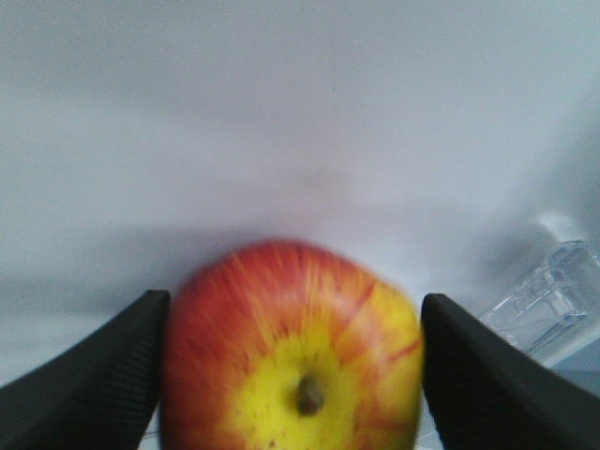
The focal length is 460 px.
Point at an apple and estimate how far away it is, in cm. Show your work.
Location: (292, 349)
Edges: (164, 345), (423, 345)
Span in pixels = 423 − 164 = 259 px
Physical span ≈ 5.8 cm
Depth = focal length × physical span / span in pixels = 460 × 5.8 / 259 = 10.3 cm
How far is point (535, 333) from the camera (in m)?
0.199
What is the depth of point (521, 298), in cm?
20.2
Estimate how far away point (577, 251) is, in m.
0.177
